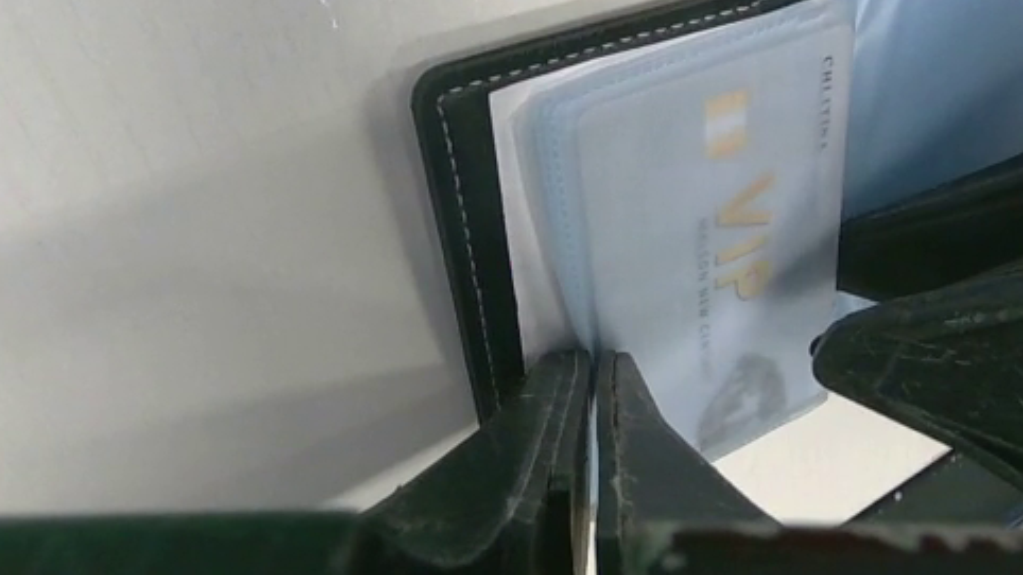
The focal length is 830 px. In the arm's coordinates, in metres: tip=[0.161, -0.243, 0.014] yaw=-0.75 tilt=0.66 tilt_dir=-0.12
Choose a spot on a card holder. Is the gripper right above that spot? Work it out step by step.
Card holder: pixel (453, 113)
Going straight down, the gripper lands at: (580, 340)
Offset right in the picture: about -0.022 m
Offset up in the picture: about 0.050 m
Picture right, in the arm's axes = (cos(yaw), sin(yaw)) = (cos(-0.75), sin(-0.75)) = (0.732, -0.682)
Picture up, in the arm's axes = (-sin(yaw), cos(yaw)) = (0.682, 0.732)
Move = offset right * picture right + offset up * picture up = -0.022 * (0.732, -0.682) + 0.050 * (0.682, 0.732) = (0.018, 0.052) m
Goal = tip + move = (0.161, -0.243) + (0.018, 0.052) = (0.179, -0.191) m
Distance to move = sqrt(0.018^2 + 0.052^2) = 0.055 m
Lined up (within 0.02 m)? 0.055 >= 0.02, so no
